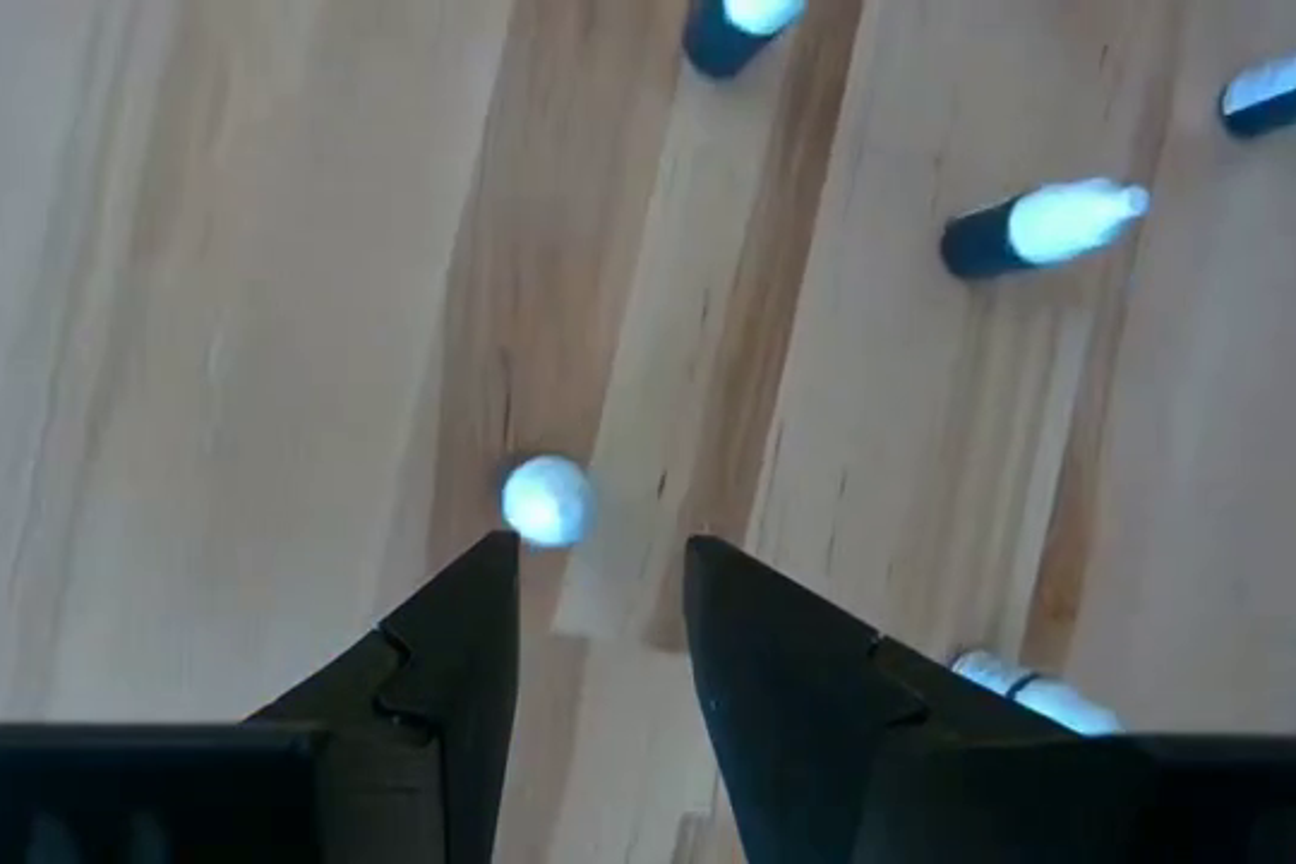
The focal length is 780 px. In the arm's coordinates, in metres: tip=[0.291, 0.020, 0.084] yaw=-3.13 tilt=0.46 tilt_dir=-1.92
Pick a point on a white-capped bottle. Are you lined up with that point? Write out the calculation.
White-capped bottle: pixel (1064, 219)
Spot straight below the gripper: (540, 548)
Offset right in the picture ≈ 0.118 m
Offset up in the picture ≈ 0.075 m
Picture right, in the arm's axes = (cos(yaw), sin(yaw)) = (cos(-3.13), sin(-3.13)) = (-1.000, -0.012)
Picture up, in the arm's axes = (-sin(yaw), cos(yaw)) = (0.012, -1.000)
Move = offset right × picture right + offset up × picture up = 0.118 × (-1.000, -0.012) + 0.075 × (0.012, -1.000) = (-0.117, -0.076) m
Goal = tip + move = (0.291, 0.020) + (-0.117, -0.076) = (0.174, -0.056) m
Length of the move = √((-0.117)² + (-0.076)²) = 0.140 m
Lined up (within 0.02 m)? 0.140 ≥ 0.02, so no
